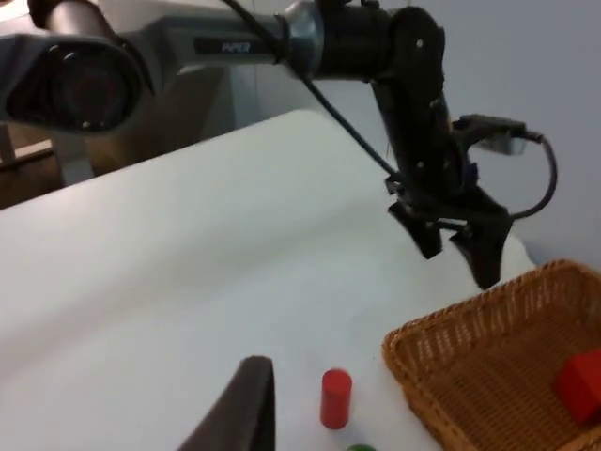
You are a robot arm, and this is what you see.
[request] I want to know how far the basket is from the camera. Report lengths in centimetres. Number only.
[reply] 63.9
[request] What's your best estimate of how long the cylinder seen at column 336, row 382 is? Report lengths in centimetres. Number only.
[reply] 6.2
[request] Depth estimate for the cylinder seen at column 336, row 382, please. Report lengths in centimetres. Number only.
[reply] 55.3
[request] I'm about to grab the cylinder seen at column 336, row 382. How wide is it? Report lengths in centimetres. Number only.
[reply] 2.7
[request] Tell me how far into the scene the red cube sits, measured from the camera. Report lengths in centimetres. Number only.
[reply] 57.1
